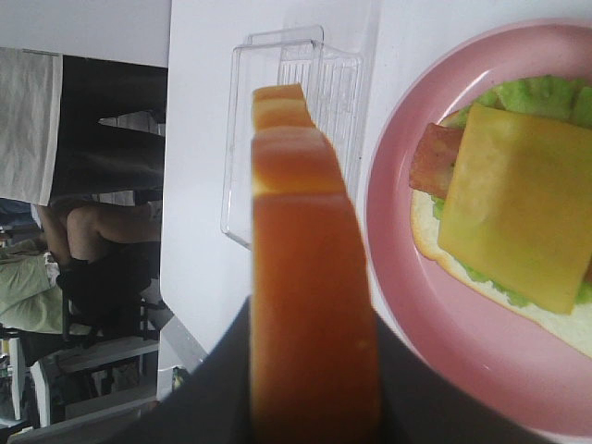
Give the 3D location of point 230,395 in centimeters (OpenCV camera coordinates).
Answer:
(-1.0, 3.0, 7.4)

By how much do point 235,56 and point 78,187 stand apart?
713mm

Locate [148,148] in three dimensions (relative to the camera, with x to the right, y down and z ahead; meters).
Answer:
(-0.339, -0.130, 1.067)

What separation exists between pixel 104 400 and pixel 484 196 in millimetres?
2588

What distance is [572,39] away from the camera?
23.0cm

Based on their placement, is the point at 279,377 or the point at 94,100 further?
the point at 94,100

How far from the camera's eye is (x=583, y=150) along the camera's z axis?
0.708ft

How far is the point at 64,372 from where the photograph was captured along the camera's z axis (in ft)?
7.37

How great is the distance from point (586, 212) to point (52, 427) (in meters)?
1.45

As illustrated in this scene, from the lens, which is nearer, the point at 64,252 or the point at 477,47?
the point at 477,47

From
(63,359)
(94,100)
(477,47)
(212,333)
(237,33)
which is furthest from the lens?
(63,359)

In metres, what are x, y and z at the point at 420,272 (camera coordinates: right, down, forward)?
(0.084, 0.046, 0.314)

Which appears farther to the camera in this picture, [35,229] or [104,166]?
[35,229]

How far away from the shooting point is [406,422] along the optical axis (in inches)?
2.52

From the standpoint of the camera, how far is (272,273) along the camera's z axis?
7.0 cm

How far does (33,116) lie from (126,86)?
0.621 feet

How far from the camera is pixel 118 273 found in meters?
1.89

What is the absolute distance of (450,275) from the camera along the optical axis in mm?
282

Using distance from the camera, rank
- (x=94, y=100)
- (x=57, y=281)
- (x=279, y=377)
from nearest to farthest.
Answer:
1. (x=279, y=377)
2. (x=94, y=100)
3. (x=57, y=281)

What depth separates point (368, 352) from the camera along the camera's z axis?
70 millimetres

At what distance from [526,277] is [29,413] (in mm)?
2788

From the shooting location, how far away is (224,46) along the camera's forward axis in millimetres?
561
